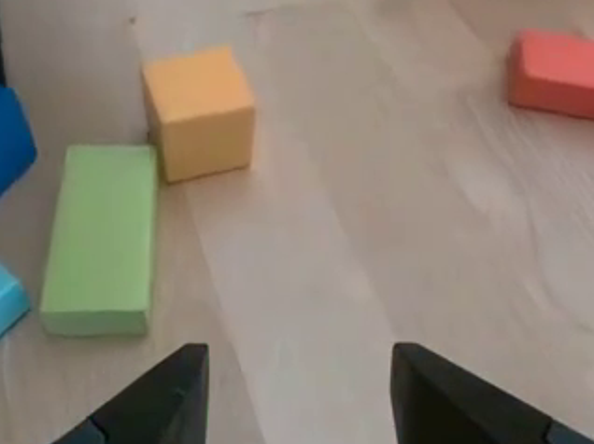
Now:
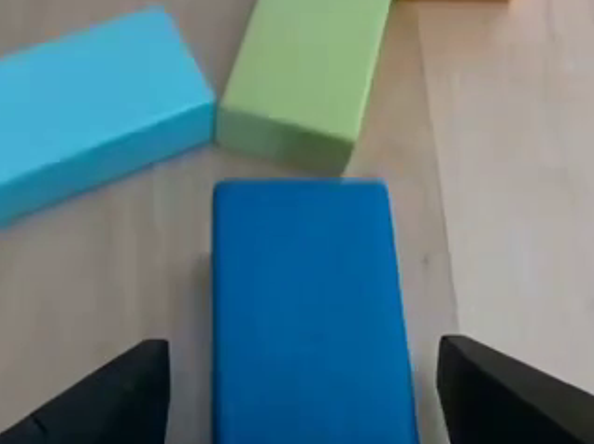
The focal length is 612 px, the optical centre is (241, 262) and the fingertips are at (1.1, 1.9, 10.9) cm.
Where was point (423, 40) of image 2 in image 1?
[192, 208]
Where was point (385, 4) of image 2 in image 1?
[150, 199]
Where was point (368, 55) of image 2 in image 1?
[143, 242]
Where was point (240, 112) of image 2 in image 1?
[54, 312]
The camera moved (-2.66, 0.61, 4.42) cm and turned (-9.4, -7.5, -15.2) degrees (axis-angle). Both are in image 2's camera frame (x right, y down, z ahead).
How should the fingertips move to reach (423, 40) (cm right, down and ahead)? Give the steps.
In image 1: (192, 208)
Lens distortion: small
Corrected for the turn = (192, 208) rotated by (9.4, 7.5, 15.2) degrees = (301, 105)
Disparity in x = 301 - 423 = -122 px
Pixels from centre = 301 - 241 = 60 px
Depth = (focal length * move right - pixels from centre * move ahead) / disparity = (612 * (-2.66) - 60 * 4.42) / (-122) = (-1627.92 - 265.2) / (-122) = -1893.12 / (-122) = 15.5 cm
Right of the camera = (x - centre x) * depth / focal length = (423 - 241) * 15.5 / 612 = 4.6 cm
Down from the camera = (y - centre y) * depth / focal length = (40 - 262) * 15.5 / 612 = -5.6 cm
From the fingertips = (right, down, depth) - fingertips = (4.6, -5.6, 15.5) - (1.1, 1.9, 10.9) = (3.5, -7.5, 4.6) cm
Between the fingers? no
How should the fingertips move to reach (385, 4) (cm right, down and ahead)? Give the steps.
In image 1: (150, 199)
Lens distortion: small
Corrected for the turn = (150, 199) rotated by (9.4, 7.5, 15.2) degrees = (262, 85)
Disparity in x = 262 - 385 = -123 px
Pixels from centre = 262 - 241 = 21 px
Depth = (focal length * move right - pixels from centre * move ahead) / disparity = (612 * (-2.66) - 21 * 4.42) / (-123) = (-1627.92 - 92.82) / (-123) = -1720.74 / (-123) = 14.0 cm
Right of the camera = (x - centre x) * depth / focal length = (385 - 241) * 14.0 / 612 = 3.3 cm
Down from the camera = (y - centre y) * depth / focal length = (4 - 262) * 14.0 / 612 = -5.9 cm
From the fingertips = (right, down, depth) - fingertips = (3.3, -5.9, 14.0) - (1.1, 1.9, 10.9) = (2.2, -7.8, 3.1) cm
Between the fingers? no
